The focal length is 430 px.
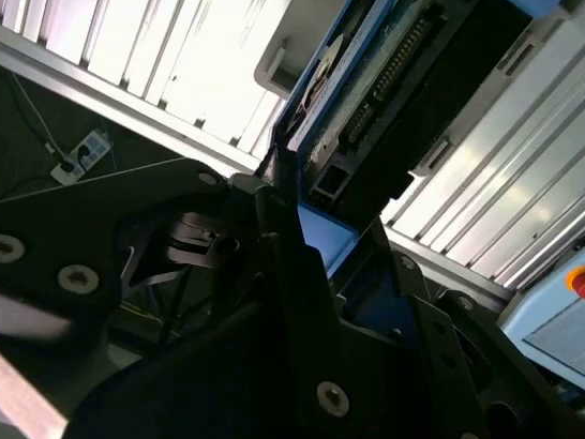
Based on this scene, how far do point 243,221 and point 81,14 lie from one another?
0.364 meters

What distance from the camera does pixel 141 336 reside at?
1.587m

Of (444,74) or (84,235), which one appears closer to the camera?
(84,235)

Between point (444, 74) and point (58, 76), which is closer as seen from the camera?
point (444, 74)

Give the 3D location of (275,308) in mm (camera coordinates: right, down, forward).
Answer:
(-3, 17, 82)

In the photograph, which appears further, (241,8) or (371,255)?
(241,8)

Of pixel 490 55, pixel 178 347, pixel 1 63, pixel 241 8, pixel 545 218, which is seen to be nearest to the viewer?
pixel 178 347

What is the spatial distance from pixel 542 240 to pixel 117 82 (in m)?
0.499

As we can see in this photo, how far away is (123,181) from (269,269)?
0.129 ft

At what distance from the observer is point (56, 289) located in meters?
0.067

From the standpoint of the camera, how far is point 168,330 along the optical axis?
126.4 centimetres

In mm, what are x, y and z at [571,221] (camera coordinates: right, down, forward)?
(321, 2, 484)

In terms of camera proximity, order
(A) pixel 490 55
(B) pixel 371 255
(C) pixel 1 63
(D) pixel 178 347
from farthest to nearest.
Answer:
(C) pixel 1 63 > (B) pixel 371 255 > (A) pixel 490 55 > (D) pixel 178 347

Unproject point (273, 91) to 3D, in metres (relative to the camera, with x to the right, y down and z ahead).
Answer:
(-0.018, -0.121, 0.402)

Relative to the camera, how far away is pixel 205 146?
445mm

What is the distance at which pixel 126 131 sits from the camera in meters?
1.295

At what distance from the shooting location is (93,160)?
4.384 feet

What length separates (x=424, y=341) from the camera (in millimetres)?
92

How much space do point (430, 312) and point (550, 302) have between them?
482 millimetres

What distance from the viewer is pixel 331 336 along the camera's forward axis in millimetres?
79

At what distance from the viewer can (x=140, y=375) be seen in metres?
0.064

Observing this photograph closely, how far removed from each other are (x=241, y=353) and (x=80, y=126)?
140.8 centimetres

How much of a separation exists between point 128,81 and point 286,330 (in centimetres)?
40.4
